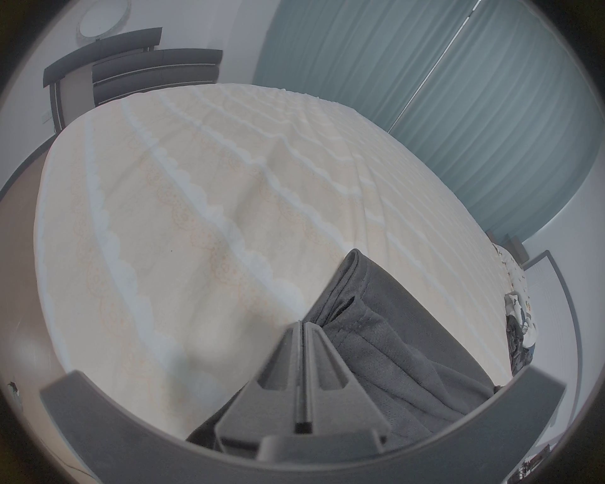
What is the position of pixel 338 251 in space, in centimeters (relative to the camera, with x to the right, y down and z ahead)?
(3.3, 0.9, 14.8)

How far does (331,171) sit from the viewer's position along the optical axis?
0.726ft

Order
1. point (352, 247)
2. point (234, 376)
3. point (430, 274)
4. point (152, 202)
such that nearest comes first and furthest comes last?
1. point (234, 376)
2. point (152, 202)
3. point (352, 247)
4. point (430, 274)

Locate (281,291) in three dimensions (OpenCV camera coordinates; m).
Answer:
(-0.014, 0.034, 0.108)

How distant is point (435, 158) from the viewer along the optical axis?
1058 millimetres

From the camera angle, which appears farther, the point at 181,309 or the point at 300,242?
the point at 300,242

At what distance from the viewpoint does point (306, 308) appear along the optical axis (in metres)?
0.109

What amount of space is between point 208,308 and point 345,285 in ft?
0.302

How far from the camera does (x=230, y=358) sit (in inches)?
2.92

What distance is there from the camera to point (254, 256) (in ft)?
0.374

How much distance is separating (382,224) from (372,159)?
23.1 cm

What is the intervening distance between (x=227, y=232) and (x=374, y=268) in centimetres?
11.8

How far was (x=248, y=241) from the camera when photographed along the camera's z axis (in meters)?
0.118

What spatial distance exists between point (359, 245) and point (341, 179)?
0.357ft

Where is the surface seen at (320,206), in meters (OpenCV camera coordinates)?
(0.020, -0.038, 0.172)

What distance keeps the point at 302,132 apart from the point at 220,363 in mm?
340

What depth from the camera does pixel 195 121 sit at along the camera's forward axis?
0.183 meters

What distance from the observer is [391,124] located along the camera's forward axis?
1103 millimetres

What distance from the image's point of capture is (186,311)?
0.077 m

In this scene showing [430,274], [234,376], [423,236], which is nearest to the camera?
[234,376]

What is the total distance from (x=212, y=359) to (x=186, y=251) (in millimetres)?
68

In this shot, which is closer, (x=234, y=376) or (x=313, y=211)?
(x=234, y=376)
